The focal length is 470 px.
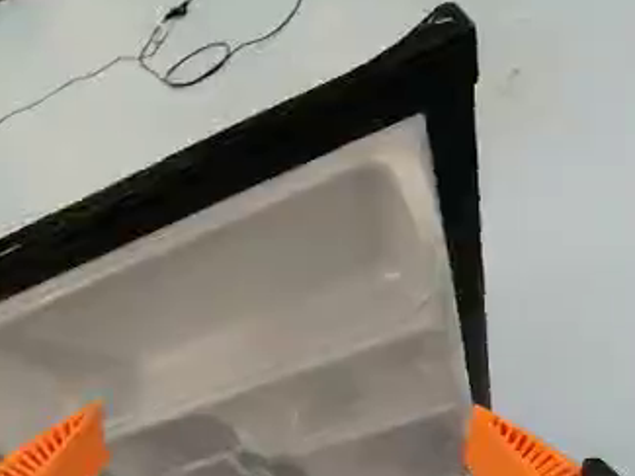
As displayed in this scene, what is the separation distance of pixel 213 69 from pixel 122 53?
0.762 m

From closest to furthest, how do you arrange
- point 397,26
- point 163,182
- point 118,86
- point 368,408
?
point 163,182, point 368,408, point 397,26, point 118,86

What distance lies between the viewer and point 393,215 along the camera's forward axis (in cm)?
31.7

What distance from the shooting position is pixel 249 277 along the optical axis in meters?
0.355

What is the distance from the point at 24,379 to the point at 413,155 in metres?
0.350

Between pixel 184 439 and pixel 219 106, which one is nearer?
pixel 184 439

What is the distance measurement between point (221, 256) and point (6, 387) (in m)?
0.212

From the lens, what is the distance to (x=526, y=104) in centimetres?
138.2

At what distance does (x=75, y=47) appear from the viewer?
112.01 inches

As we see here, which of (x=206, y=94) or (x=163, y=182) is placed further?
(x=206, y=94)

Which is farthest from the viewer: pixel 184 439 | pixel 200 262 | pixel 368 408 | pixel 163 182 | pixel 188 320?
pixel 368 408

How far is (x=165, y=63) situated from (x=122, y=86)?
23.9 centimetres

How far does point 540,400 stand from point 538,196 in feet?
1.692

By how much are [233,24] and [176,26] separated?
1.318ft

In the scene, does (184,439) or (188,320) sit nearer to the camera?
(188,320)

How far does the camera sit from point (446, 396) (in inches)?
19.79

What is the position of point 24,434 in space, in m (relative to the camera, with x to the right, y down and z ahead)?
(-0.239, 0.159, 0.345)

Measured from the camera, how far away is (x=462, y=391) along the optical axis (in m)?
0.473

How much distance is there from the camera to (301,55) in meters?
1.933

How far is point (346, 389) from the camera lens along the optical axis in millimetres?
478

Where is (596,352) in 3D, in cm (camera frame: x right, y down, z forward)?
(54.0, 22.4, 90.6)

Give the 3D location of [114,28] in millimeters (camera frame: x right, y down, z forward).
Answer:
(-1163, -1179, 2803)

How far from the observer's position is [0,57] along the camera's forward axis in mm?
3268
